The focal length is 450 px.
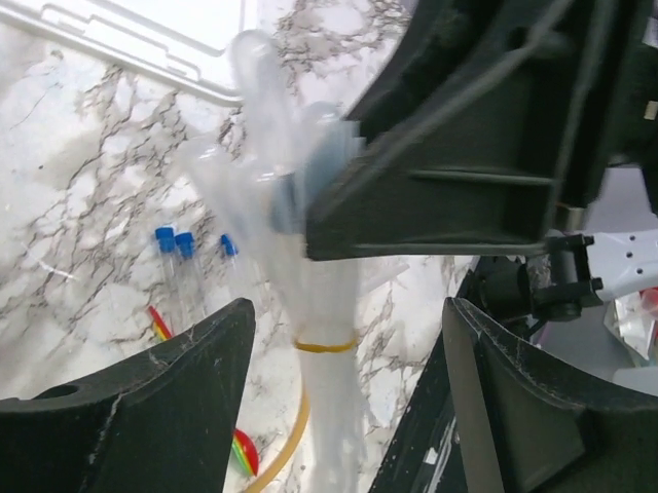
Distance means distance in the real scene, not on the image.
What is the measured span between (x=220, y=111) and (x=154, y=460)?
36.8 cm

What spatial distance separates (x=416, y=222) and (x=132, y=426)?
8.7 centimetres

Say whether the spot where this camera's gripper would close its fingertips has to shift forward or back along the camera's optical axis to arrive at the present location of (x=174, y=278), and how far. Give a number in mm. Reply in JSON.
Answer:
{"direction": "forward", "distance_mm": 194}

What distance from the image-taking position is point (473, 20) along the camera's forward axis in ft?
0.479

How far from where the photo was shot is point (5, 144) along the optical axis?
307mm

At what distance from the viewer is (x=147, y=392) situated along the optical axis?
0.078 metres

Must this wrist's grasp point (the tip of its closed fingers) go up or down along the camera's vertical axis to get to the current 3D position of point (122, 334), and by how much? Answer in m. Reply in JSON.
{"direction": "down", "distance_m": 0.039}

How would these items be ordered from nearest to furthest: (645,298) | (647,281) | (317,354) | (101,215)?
(317,354) → (101,215) → (647,281) → (645,298)

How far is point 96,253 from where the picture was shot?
1.044ft

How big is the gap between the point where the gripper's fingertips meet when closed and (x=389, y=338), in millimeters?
313

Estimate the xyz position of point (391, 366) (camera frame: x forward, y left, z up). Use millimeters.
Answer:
(440, -63, -120)

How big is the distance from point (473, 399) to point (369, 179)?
6.1 cm

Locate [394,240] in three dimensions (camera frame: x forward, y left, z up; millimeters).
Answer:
(127, -19, 2)

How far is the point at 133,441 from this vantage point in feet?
0.241

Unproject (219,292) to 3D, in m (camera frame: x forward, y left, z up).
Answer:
(0.360, 0.085, -0.036)

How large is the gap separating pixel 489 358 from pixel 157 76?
369mm

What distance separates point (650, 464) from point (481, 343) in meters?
0.055

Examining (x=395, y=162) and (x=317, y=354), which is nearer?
(x=395, y=162)

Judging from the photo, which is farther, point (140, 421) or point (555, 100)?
point (555, 100)

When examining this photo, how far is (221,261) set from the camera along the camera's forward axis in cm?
36.8

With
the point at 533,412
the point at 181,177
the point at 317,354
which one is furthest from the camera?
the point at 181,177

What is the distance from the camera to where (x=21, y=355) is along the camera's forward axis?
0.916 ft

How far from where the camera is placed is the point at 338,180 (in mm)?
120

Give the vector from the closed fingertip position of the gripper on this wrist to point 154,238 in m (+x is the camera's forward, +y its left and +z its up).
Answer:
(0.194, 0.135, 0.026)

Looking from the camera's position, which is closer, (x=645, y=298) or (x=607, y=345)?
(x=607, y=345)

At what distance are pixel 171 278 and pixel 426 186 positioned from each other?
0.262 metres

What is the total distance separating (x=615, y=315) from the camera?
2.423 ft
